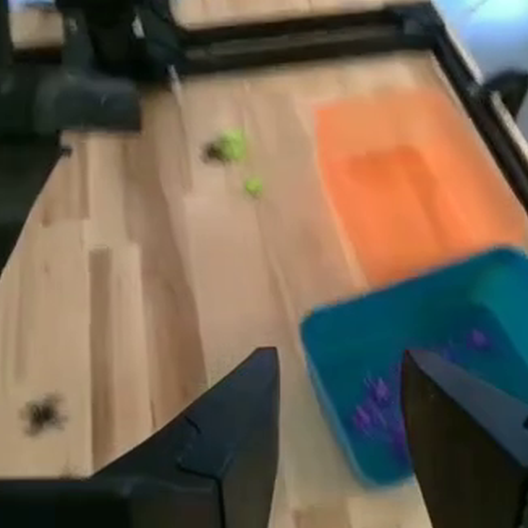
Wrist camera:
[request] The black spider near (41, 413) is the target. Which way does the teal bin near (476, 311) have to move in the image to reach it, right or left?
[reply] left
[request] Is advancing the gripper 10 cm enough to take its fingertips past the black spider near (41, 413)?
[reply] no
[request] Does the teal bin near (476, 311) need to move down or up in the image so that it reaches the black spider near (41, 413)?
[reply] down
